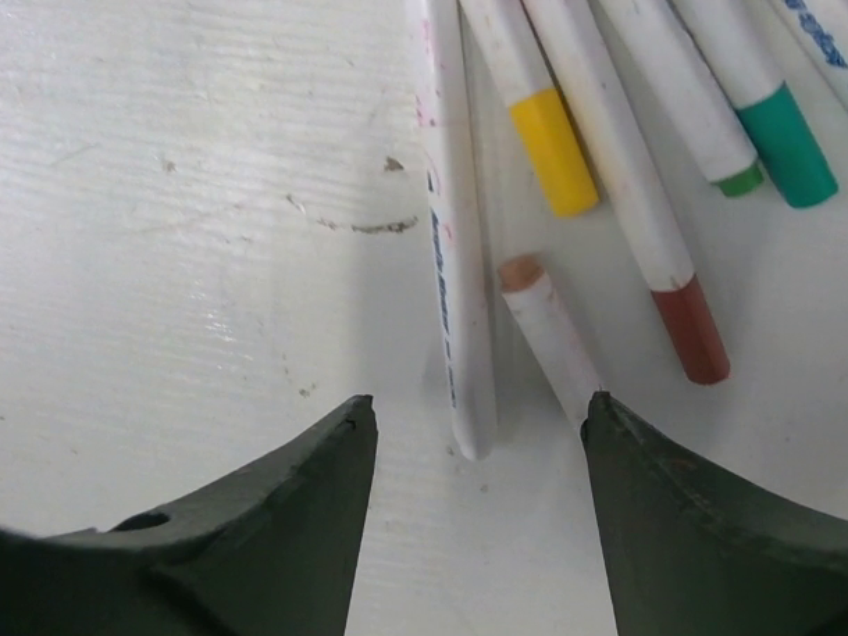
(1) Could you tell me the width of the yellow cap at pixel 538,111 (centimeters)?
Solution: The yellow cap at pixel 538,111: about 1.2cm.
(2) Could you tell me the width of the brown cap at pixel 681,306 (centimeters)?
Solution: The brown cap at pixel 681,306: about 1.2cm.
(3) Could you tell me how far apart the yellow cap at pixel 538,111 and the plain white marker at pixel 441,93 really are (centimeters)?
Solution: Best guess: 2.4cm.
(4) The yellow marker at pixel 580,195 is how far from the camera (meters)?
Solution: The depth is 0.150m.
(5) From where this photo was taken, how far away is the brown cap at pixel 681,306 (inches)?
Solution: Somewhere near 6.2in.
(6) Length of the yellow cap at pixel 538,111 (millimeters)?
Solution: Roughly 30mm.
